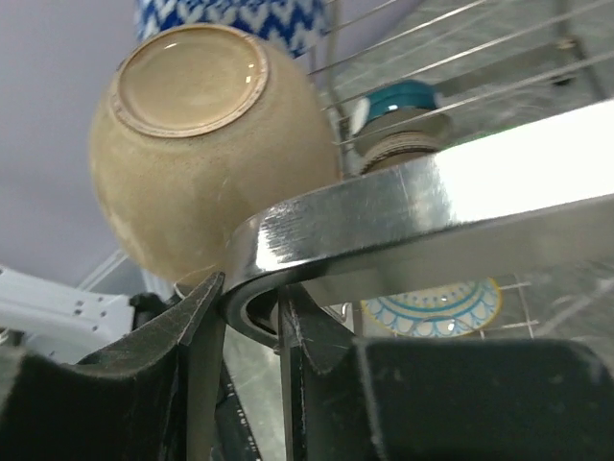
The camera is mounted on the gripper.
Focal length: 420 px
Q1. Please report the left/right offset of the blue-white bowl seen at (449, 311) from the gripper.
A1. 198 millimetres to the right.

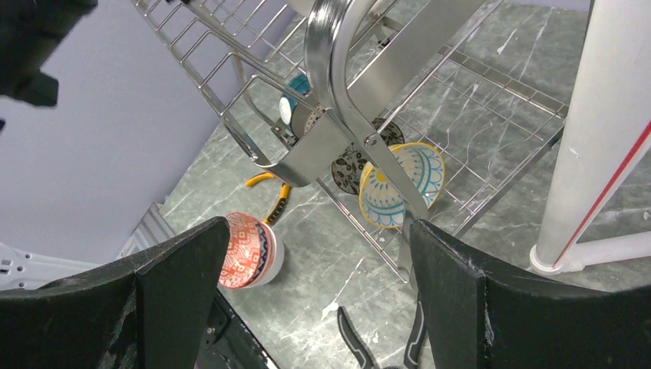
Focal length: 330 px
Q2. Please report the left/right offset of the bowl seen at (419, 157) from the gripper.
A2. 119 millimetres to the right.

